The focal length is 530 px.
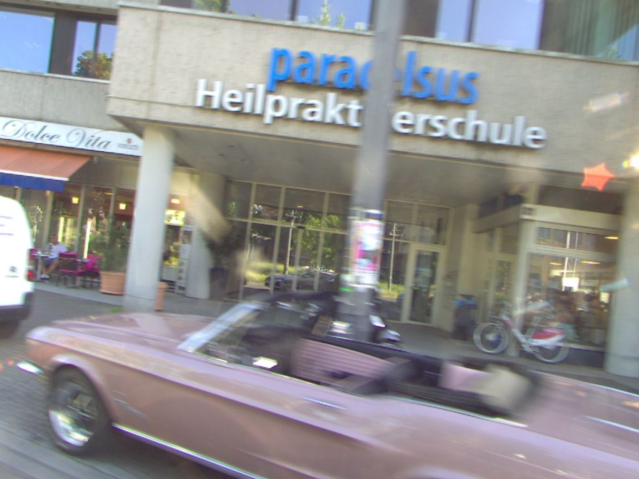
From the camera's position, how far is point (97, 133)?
14.5m

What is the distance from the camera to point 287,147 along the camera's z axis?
10.5 m

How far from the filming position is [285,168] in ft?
42.2

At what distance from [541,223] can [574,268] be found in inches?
797

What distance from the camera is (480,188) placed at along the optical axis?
1209 centimetres

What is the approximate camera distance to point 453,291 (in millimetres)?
14822

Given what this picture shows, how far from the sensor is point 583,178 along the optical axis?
9.95 metres

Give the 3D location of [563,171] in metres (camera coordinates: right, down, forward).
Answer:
(4.37, -1.16, 9.56)

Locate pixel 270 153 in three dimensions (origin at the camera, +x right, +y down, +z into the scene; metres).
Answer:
(-1.03, -1.75, 11.24)

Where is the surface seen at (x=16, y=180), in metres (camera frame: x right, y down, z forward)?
(-7.75, -1.44, 13.49)

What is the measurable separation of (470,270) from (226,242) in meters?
6.76

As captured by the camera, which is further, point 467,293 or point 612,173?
point 467,293

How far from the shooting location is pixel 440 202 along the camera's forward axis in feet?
48.9

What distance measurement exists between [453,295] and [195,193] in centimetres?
803

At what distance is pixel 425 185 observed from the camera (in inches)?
494

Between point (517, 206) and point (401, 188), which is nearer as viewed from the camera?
point (517, 206)

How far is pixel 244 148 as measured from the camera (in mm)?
11071

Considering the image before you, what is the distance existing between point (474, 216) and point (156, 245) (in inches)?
338

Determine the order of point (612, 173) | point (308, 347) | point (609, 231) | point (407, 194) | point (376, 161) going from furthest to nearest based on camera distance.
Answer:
point (407, 194)
point (609, 231)
point (612, 173)
point (376, 161)
point (308, 347)

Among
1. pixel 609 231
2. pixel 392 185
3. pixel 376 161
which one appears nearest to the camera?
pixel 376 161

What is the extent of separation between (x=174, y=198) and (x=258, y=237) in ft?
24.2

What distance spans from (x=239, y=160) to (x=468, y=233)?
6.47 meters

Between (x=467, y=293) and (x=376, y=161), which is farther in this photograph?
(x=467, y=293)
